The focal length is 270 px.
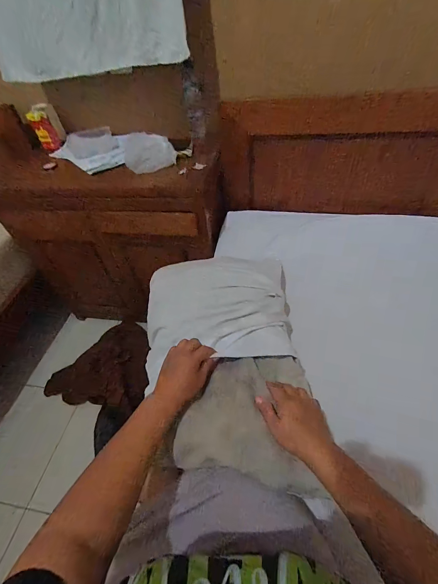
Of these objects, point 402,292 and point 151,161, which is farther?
point 151,161

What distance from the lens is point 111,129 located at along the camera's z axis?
40.91 inches

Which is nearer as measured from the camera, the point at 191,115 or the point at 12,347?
the point at 191,115

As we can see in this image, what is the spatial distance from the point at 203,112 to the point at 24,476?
1.469m

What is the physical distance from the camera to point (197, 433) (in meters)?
0.412

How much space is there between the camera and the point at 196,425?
16.45 inches

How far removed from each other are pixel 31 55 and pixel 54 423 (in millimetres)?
1254

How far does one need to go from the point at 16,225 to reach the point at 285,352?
117.1 cm

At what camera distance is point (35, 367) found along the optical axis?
1.263 metres

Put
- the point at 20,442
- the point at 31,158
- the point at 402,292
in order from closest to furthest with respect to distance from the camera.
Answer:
the point at 402,292, the point at 20,442, the point at 31,158

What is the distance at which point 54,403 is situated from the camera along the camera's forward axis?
1.104m

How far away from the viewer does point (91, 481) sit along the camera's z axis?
0.324 m

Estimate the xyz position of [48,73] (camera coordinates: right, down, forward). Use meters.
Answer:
(-0.537, -0.689, 0.854)

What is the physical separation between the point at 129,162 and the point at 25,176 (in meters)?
0.749

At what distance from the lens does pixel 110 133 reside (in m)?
1.041

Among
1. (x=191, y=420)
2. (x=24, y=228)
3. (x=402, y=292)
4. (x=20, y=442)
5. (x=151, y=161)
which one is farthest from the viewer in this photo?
(x=24, y=228)

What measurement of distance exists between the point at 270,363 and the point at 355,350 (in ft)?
0.617

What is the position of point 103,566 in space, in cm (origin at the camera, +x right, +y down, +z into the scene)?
(-12.5, 29.8, 29.5)

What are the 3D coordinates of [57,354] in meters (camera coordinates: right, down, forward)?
(-0.804, 0.312, 1.351)

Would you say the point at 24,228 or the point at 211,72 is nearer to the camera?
the point at 211,72

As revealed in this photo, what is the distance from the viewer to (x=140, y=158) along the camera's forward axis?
86.7 cm

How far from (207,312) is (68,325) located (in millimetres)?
1091

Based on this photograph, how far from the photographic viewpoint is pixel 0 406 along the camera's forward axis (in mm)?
1094
